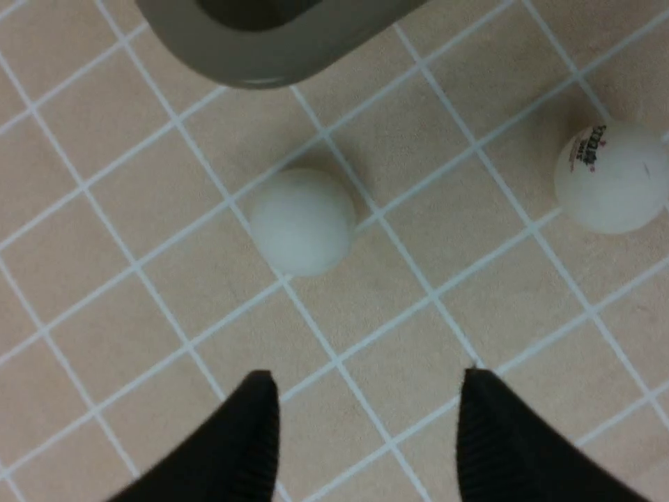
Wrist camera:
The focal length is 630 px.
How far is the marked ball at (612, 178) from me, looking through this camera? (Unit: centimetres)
I'd estimate 21.1 centimetres.

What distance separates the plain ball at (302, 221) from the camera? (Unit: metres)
Its depth is about 0.220 metres.

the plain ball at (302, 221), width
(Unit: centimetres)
3.8 centimetres, roughly.

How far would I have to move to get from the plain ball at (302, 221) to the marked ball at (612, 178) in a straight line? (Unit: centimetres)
Close to 10.6 centimetres.

